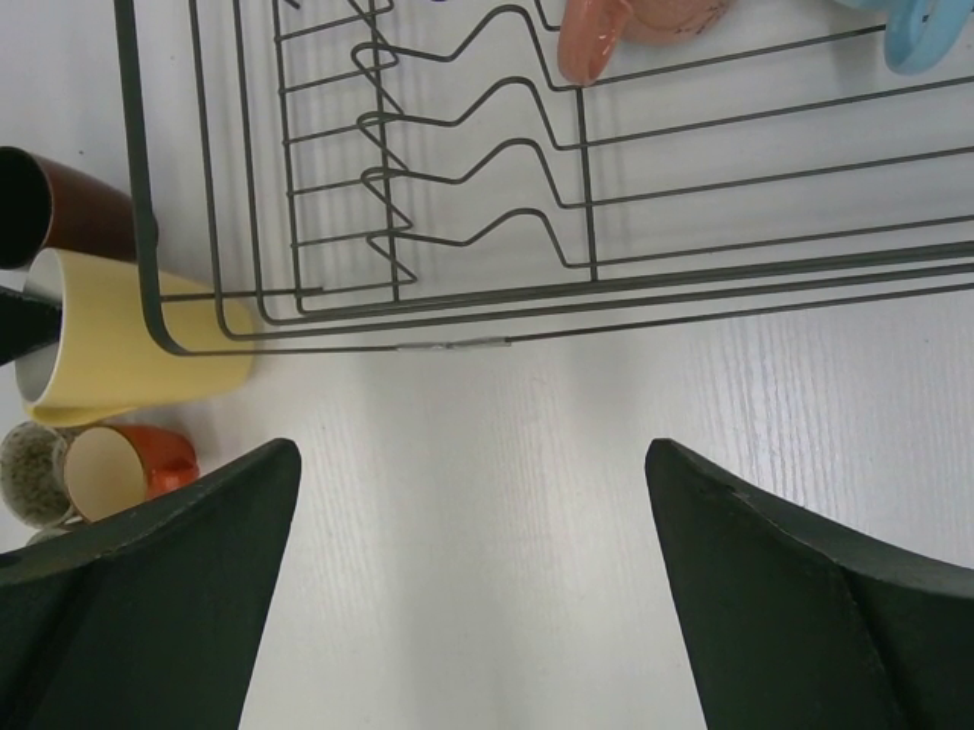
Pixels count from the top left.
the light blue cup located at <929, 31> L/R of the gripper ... right
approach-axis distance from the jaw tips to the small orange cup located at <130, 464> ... 10 cm
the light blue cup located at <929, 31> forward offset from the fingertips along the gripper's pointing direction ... 16 cm
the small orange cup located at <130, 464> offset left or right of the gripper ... left 21 cm
